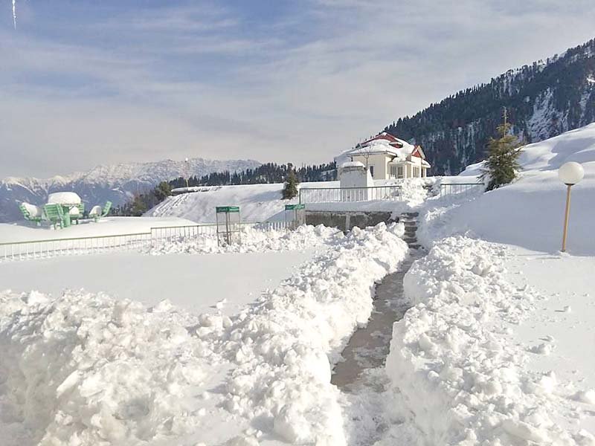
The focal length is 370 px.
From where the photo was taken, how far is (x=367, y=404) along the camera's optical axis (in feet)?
15.5

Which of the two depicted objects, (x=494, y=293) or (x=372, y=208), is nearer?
(x=494, y=293)

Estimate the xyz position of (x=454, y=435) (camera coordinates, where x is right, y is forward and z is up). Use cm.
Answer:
(149, 348, -201)

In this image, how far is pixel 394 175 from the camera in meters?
37.5

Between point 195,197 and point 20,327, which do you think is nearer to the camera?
point 20,327

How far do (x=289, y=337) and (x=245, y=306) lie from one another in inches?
84.7

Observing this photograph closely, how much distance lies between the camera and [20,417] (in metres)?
4.82

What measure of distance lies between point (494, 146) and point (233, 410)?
19201mm

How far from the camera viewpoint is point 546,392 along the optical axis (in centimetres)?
381

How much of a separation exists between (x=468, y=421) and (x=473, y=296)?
12.1 feet

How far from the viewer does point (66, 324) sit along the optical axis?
19.0ft

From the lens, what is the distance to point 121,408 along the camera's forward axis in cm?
413

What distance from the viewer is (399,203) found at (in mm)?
19969

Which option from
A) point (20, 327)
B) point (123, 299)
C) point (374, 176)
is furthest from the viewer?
point (374, 176)

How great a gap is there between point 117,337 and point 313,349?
277cm

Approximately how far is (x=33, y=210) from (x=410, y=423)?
31389 millimetres

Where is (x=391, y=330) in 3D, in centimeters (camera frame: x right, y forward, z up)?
(186, 728, -213)

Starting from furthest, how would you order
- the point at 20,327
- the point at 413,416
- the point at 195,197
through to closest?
the point at 195,197
the point at 20,327
the point at 413,416

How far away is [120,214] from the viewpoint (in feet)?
221

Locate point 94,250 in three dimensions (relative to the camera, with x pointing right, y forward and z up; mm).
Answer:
(-9221, 16719, -1269)

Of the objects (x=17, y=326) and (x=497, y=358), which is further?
(x=17, y=326)

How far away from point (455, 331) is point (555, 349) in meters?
1.24

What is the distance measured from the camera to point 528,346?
5.00 meters
